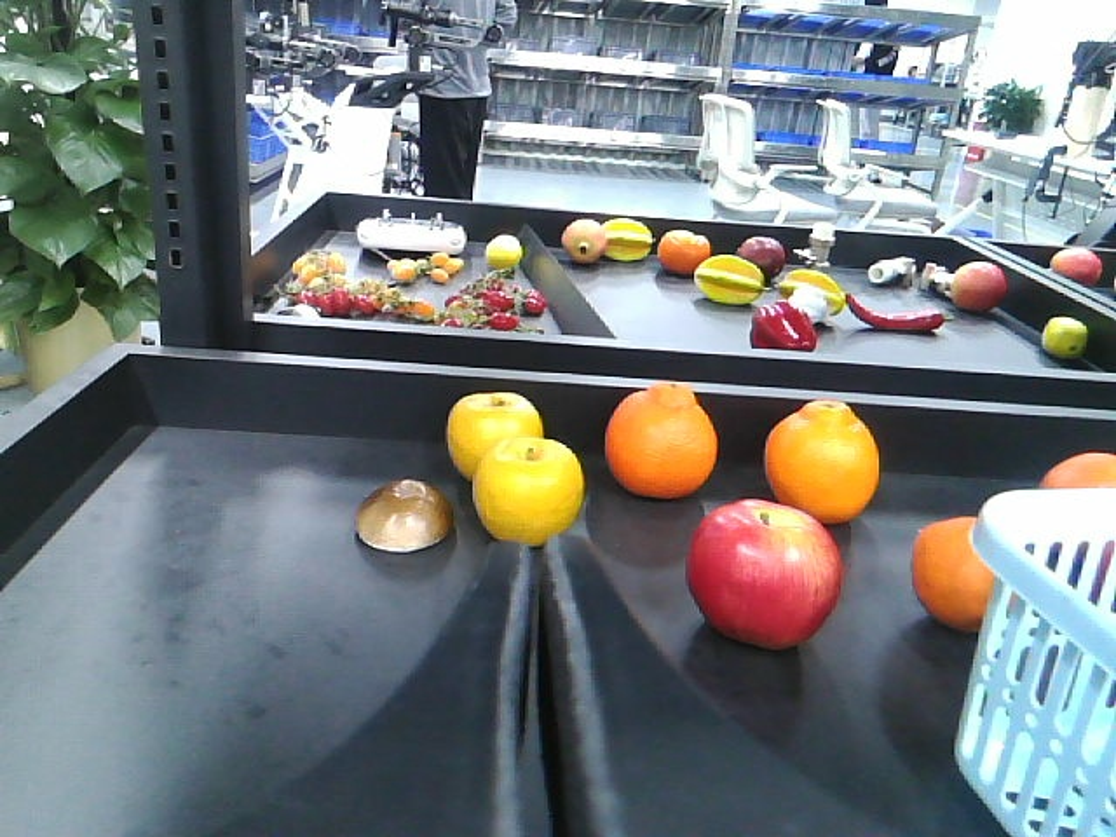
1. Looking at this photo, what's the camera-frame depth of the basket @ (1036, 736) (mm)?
407
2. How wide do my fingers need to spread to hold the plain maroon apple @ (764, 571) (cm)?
9.3
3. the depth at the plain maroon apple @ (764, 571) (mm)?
528
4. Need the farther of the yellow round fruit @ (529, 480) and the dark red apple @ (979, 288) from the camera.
dark red apple
